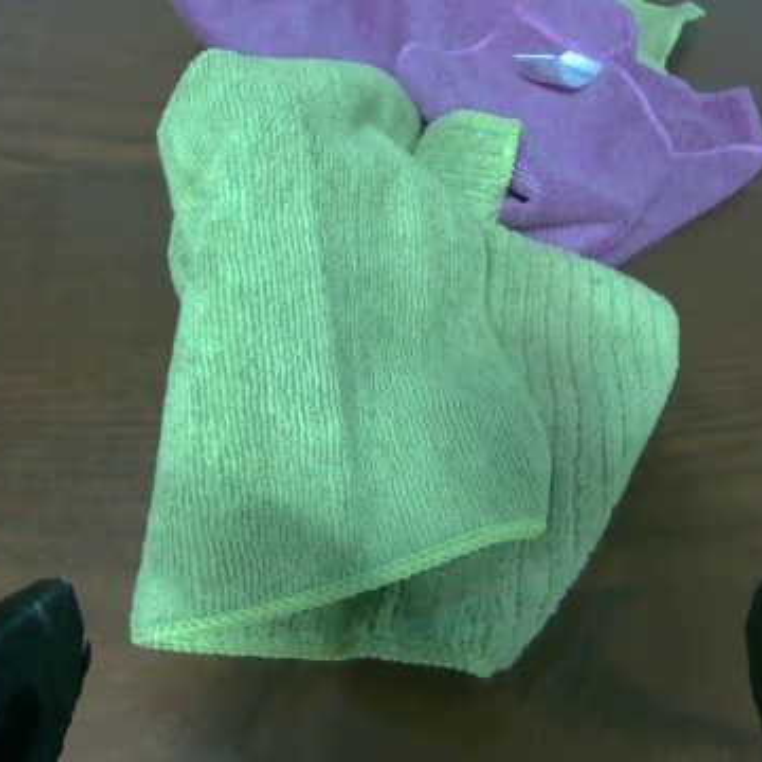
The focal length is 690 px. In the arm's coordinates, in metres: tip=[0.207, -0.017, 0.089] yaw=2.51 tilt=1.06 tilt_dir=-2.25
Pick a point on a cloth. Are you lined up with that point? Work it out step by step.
Cloth: at (638, 149)
Going straight down, the gripper lands at: (367, 740)
Error right in the image ≈ 0.104 m
Error up in the image ≈ 0.222 m
Image right, in the arm's axes = (cos(yaw), sin(yaw)) = (cos(2.51), sin(2.51)) = (-0.807, 0.590)
Image up, in the arm's axes = (-sin(yaw), cos(yaw)) = (-0.590, -0.807)
Move = error right * image right + error up * image up = 0.104 * (-0.807, 0.590) + 0.222 * (-0.590, -0.807) = (-0.215, -0.118) m
Target = tip + move = (0.207, -0.017) + (-0.215, -0.118) = (-0.008, -0.135) m
Length of the move = sqrt((-0.215)^2 + (-0.118)^2) = 0.245 m
Lined up (within 0.02 m)? 0.245 >= 0.02, so no
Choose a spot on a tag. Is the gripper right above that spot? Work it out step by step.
Tag: at (568, 70)
Going straight down, the gripper lands at: (367, 740)
Error right in the image ≈ 0.073 m
Error up in the image ≈ 0.251 m
Image right, in the arm's axes = (cos(yaw), sin(yaw)) = (cos(2.51), sin(2.51)) = (-0.807, 0.590)
Image up, in the arm's axes = (-sin(yaw), cos(yaw)) = (-0.590, -0.807)
Move = error right * image right + error up * image up = 0.073 * (-0.807, 0.590) + 0.251 * (-0.590, -0.807) = (-0.207, -0.159) m
Target = tip + move = (0.207, -0.017) + (-0.207, -0.159) = (0.000, -0.176) m
Length of the move = sqrt((-0.207)^2 + (-0.159)^2) = 0.261 m
Lined up (within 0.02 m)? 0.261 >= 0.02, so no
